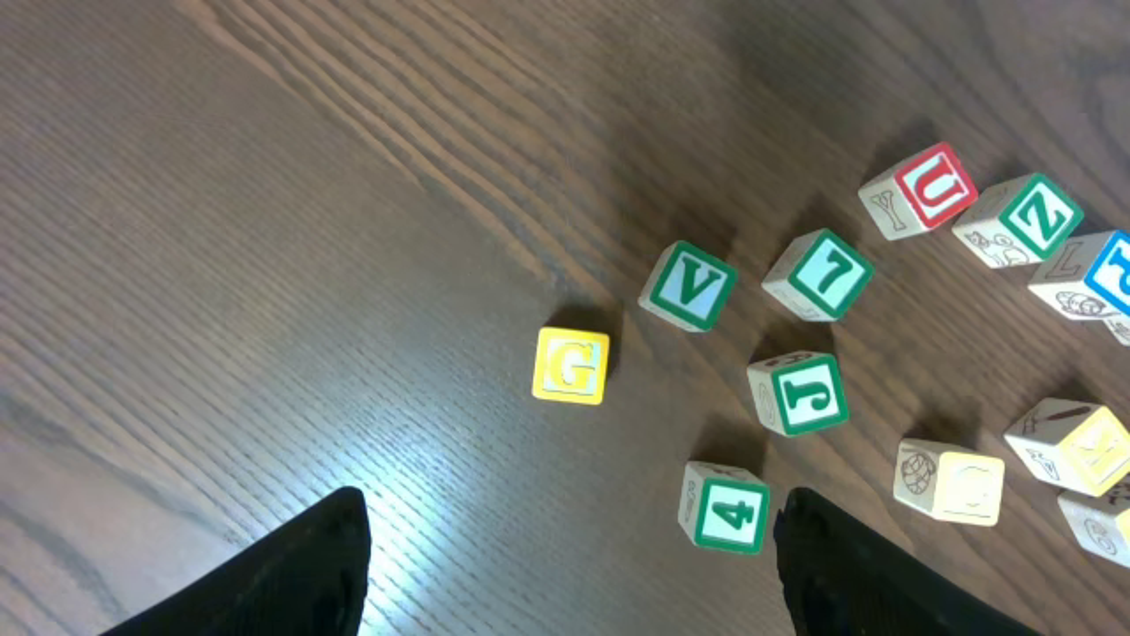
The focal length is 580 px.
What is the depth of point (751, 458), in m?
0.277
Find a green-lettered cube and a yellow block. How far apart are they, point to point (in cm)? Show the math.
Green-lettered cube: at (795, 378), depth ~ 24.7 cm
Yellow block: at (571, 364), depth ~ 24.3 cm
Offset in the image plane ~ 9.7 cm
Depth offset = 24.7 - 24.3 = 0.4 cm
Straight-line distance = sqrt(offset in the image plane**2 + depth offset**2) = sqrt(9.7**2 + 0.4**2) = 9.7 cm
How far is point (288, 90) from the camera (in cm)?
27.1
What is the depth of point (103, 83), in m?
0.268
